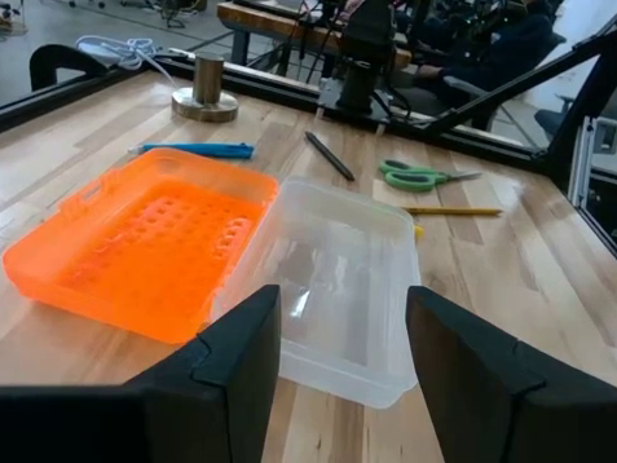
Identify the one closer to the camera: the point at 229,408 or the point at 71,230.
point at 229,408

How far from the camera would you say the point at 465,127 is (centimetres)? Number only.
79.1

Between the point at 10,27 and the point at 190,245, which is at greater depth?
point at 10,27

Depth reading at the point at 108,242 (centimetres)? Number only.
33.4

